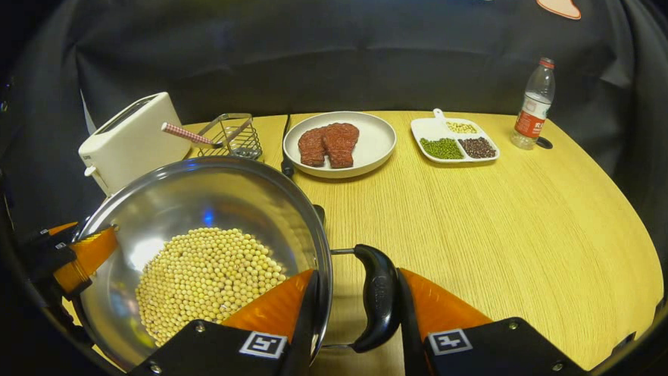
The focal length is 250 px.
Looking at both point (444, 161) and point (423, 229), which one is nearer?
point (423, 229)

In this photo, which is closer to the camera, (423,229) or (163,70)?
(423,229)

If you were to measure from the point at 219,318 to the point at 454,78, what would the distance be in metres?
0.67

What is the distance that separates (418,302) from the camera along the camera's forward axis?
10.1 cm

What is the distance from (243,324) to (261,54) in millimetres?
606

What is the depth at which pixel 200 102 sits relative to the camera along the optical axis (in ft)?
1.93

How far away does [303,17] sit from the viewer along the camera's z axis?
1.366 feet

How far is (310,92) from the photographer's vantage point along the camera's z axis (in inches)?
21.91

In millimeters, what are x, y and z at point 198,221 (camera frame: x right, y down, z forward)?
(-155, 46, 246)

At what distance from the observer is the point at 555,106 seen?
0.46m

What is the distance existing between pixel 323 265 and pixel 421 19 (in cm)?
57.6

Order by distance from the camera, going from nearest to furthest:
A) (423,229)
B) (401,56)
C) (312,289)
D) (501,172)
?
(312,289)
(423,229)
(501,172)
(401,56)

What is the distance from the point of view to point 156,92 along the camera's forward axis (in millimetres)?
561

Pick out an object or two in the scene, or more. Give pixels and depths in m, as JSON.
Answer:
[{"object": "bottle", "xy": [532, 107], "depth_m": 0.340}, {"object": "wooden table", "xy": [509, 236], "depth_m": 0.267}, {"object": "pot", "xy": [208, 213], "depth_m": 0.247}]

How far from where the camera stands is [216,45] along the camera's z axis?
0.46 metres

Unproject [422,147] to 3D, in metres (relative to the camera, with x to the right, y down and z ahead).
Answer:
(0.164, -0.084, 0.421)

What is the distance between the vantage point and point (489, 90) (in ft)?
1.61

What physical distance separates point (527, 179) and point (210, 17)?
81.7 centimetres
